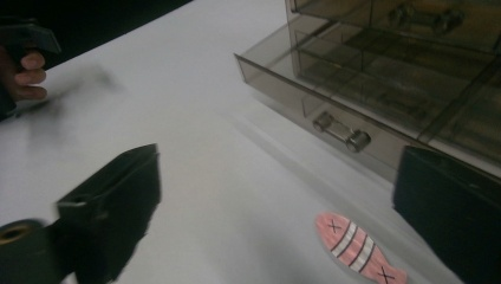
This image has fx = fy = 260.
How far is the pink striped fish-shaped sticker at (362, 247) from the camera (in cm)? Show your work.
True size ≈ 2.1 cm
Endpoints: (346, 264), (371, 239)
Size in pixels = √((371 − 346)² + (264 − 239)²) = 35 px
Depth = focal length × true size / size in pixels = 260 × 2.1 / 35 = 15.6 cm
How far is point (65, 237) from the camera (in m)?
0.058
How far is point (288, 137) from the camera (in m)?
0.226
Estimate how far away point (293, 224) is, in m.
0.172
